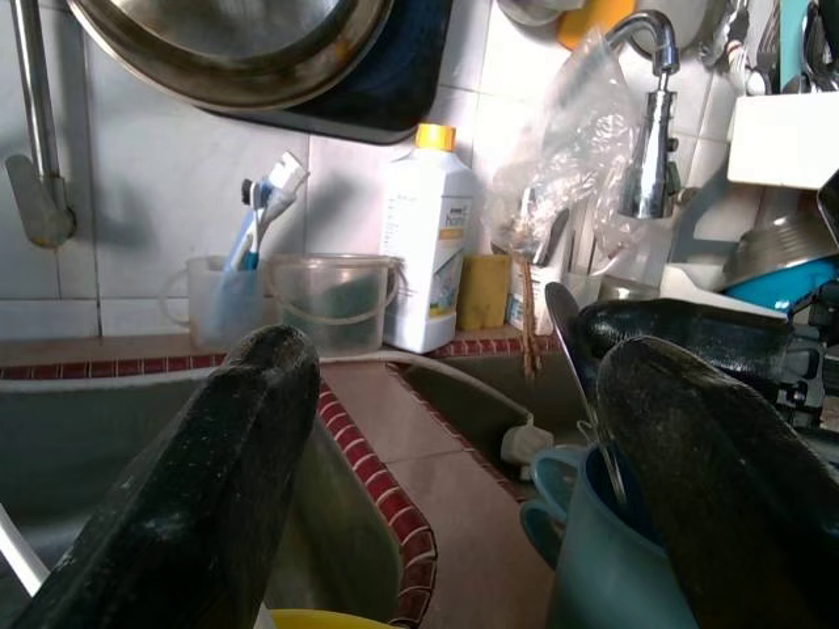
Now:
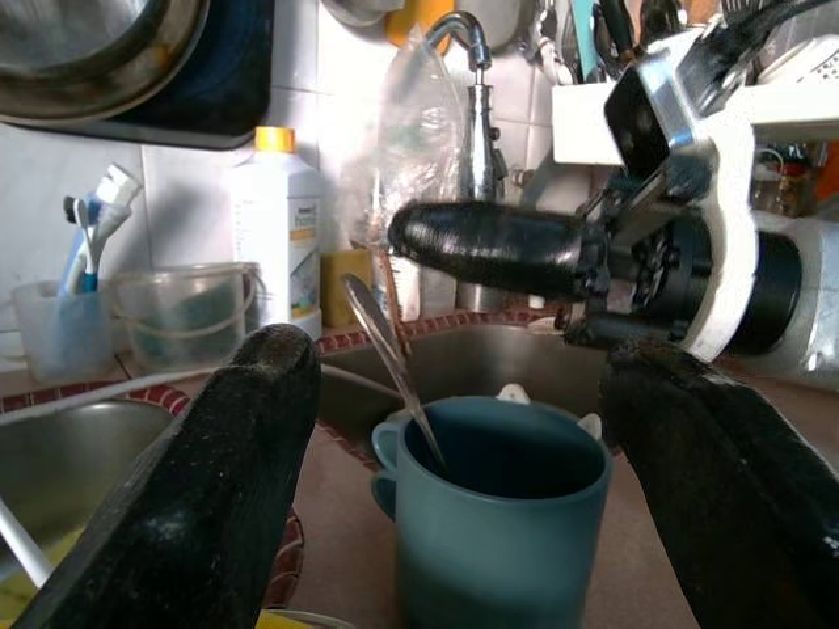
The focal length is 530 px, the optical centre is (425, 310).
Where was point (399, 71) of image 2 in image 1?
[570, 74]
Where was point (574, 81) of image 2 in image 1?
[768, 91]
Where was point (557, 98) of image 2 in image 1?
[743, 110]
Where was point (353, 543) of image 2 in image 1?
[486, 568]
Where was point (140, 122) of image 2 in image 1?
[313, 113]
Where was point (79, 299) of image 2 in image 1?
[240, 275]
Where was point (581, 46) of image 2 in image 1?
[784, 51]
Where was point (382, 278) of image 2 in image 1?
[519, 287]
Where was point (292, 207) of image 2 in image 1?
[445, 206]
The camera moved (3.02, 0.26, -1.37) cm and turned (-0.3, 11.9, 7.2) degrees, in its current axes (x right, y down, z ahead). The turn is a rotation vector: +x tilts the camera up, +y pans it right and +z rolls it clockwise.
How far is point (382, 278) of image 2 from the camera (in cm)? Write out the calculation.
Match in image 1: (519, 287)
Lens distortion: small
Without the rotation = (519, 287) rotated by (0.3, -11.9, -7.2) degrees = (405, 280)
Shift in x = 405 − 382 = 23 px
Pixels from centre = 405 − 425 = -20 px
Depth = (focal length × move right − pixels from centre × move ahead) / shift = (530 × 3.02 − (-20) × (-1.37)) / 23 = (1600.6 − 27.4) / 23 = 1573.2 / 23 = 68.4 cm
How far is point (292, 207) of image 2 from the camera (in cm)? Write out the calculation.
Match in image 1: (445, 206)
Lens distortion: small
Without the rotation = (445, 206) rotated by (0.3, -11.9, -7.2) degrees = (321, 207)
Shift in x = 321 − 292 = 29 px
Pixels from centre = 321 − 425 = -104 px
Depth = (focal length × move right − pixels from centre × move ahead) / shift = (530 × 3.02 − (-104) × (-1.37)) / 29 = (1600.6 − 142.48) / 29 = 1458.12 / 29 = 50.3 cm
